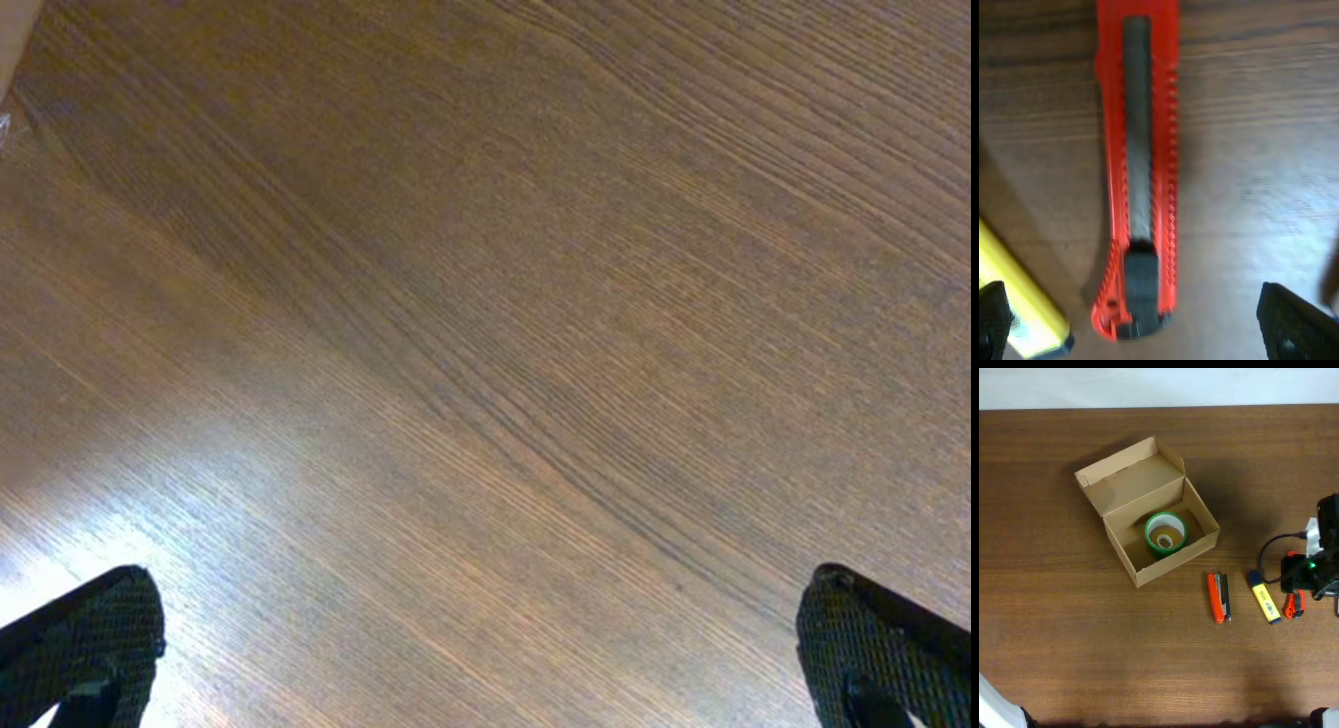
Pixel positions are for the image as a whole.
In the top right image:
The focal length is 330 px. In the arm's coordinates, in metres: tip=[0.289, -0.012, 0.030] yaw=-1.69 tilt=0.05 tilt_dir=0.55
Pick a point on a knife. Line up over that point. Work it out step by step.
Knife: pixel (1137, 170)
Going straight down, the gripper lands at: (1139, 238)
Gap right in the image ≈ -0.001 m
Gap up in the image ≈ 0.028 m
Image right, in the arm's axes = (cos(yaw), sin(yaw)) = (cos(-1.69), sin(-1.69)) = (-0.119, -0.993)
Image up, in the arm's axes = (-sin(yaw), cos(yaw)) = (0.993, -0.119)
Move = gap right × image right + gap up × image up = -0.001 × (-0.119, -0.993) + 0.028 × (0.993, -0.119) = (0.028, -0.002) m
Target = tip + move = (0.289, -0.012) + (0.028, -0.002) = (0.317, -0.014) m
Length of the move = √(0.028² + (-0.002)²) = 0.028 m
Lined up before moving (within 0.02 m)? 0.028 ≥ 0.02, so no
